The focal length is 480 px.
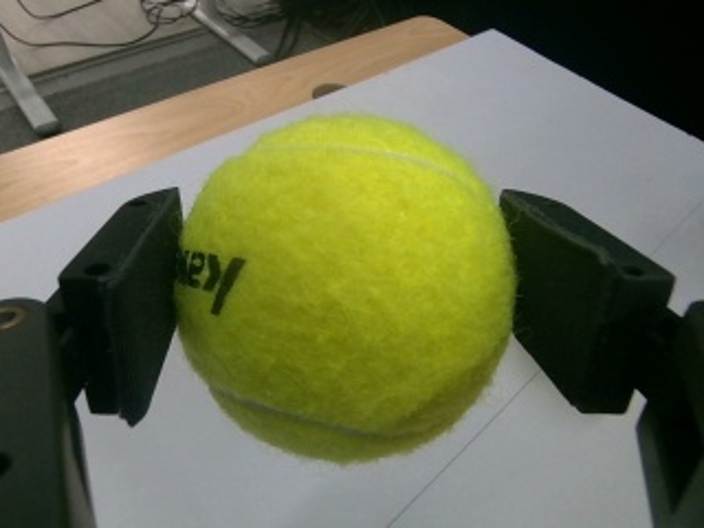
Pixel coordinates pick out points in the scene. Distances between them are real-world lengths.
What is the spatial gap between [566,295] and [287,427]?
58 millimetres

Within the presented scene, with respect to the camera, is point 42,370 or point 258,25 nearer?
point 42,370

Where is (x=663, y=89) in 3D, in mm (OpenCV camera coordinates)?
(523, -296, 854)

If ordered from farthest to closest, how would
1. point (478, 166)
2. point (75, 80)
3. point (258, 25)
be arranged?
point (258, 25) > point (75, 80) > point (478, 166)

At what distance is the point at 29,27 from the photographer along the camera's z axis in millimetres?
1727

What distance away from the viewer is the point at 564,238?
92mm

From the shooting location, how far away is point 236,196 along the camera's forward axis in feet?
0.29

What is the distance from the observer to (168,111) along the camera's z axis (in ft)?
1.47

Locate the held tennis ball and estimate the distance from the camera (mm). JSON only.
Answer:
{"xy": [344, 284], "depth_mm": 79}

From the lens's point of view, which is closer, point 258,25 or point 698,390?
point 698,390

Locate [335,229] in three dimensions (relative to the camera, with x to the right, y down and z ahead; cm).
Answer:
(-0.3, -0.6, 8.0)

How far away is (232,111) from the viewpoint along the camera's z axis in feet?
1.52

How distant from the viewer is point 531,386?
11.75 inches

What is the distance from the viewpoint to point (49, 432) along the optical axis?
0.05 m

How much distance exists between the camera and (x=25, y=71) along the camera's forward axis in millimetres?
1553

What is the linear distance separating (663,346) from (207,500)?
0.21 metres

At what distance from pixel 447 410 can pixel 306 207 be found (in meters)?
0.05

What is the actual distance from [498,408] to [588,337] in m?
0.22
